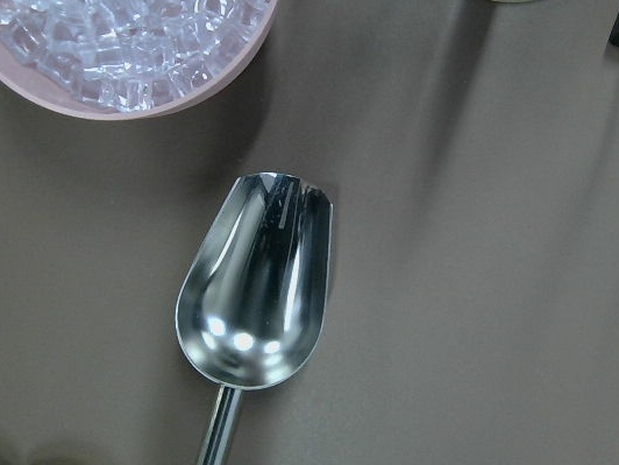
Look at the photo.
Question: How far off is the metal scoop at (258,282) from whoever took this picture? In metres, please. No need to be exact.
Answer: 0.37 metres.

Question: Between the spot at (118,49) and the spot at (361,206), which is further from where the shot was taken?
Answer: The spot at (361,206).

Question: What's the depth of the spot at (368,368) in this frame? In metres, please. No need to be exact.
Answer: 0.40 metres.

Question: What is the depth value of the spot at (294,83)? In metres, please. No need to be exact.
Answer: 0.39 metres.

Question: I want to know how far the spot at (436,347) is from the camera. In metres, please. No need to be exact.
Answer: 0.39 metres.

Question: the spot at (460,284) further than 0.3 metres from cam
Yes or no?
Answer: Yes.

